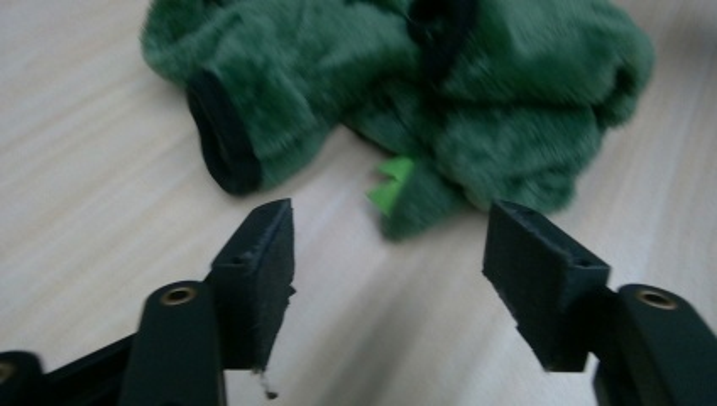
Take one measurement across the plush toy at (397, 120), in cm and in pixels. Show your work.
Real span: about 17.4 cm
Opposite edges: (195, 120), (626, 120)
Apparent span = 626 - 195 = 431 px
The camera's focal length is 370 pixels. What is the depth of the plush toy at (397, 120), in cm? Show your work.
Distance from the camera = focal length * real span / apparent span = 370 * 17.4 / 431 = 14.9 cm
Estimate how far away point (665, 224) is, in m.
0.161
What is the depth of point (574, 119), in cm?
14.2
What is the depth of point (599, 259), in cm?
6.9
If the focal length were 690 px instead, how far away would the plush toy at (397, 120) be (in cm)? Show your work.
Distance from the camera = focal length * real span / apparent span = 690 * 17.4 / 431 = 27.9 cm
